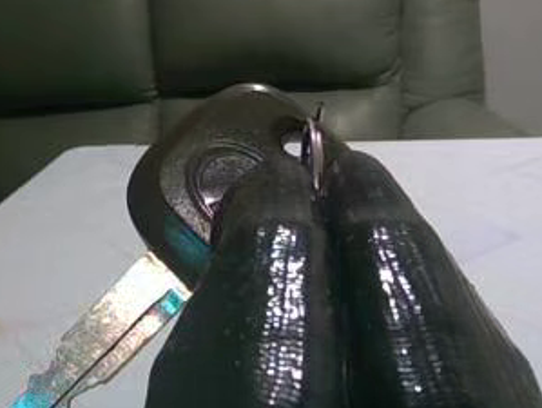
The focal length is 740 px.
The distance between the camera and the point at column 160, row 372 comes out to 7cm.
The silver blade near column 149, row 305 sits 12cm from the camera.
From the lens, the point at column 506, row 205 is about 61cm away.
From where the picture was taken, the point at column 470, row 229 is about 57cm away.
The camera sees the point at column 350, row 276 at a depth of 7cm.
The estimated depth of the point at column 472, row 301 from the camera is 7cm.
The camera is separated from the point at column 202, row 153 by 11cm.
